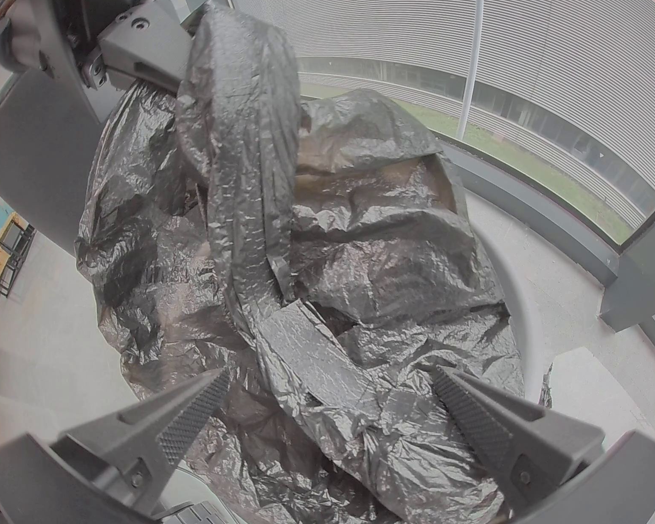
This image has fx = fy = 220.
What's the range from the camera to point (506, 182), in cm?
Looks like 36.5 cm.
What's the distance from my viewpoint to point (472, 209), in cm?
40.1 cm or so.
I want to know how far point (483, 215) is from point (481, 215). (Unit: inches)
Roughly 0.2 in in a straight line.
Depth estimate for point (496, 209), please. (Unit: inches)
15.3 in or so.
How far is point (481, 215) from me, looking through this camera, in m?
Depth: 0.391 m.
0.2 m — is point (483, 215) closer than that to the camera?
nope
